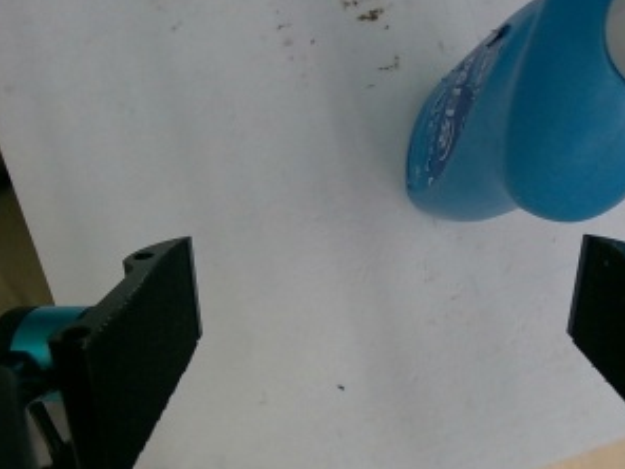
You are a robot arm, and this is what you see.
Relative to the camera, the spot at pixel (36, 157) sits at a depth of 283 mm.
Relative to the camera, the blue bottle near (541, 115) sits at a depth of 128 mm.
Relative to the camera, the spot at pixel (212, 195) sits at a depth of 285 mm.
